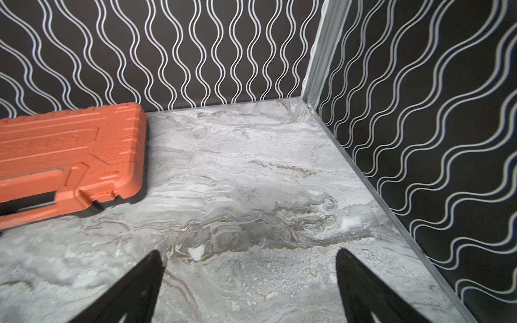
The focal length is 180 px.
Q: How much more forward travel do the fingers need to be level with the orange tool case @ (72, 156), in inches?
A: 6.6
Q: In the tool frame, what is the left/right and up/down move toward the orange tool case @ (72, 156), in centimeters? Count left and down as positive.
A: (25.7, 2.6)
